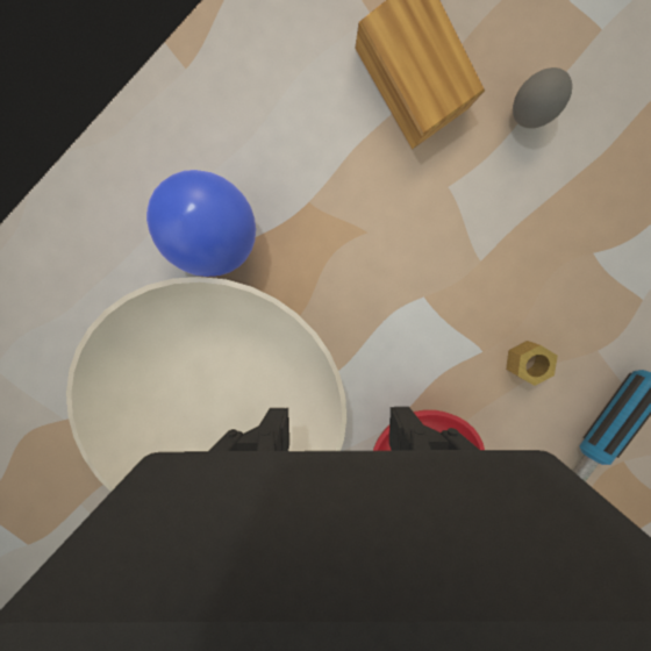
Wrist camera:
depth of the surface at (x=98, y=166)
It's 183 mm away.
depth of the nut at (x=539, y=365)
It's 206 mm away.
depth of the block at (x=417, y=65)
It's 156 mm away.
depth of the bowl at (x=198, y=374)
It's 206 mm away.
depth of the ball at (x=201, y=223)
It's 138 mm away.
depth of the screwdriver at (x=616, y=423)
It's 204 mm away.
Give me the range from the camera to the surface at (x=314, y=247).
Somewhere near 194 mm.
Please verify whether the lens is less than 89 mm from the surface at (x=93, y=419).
No.
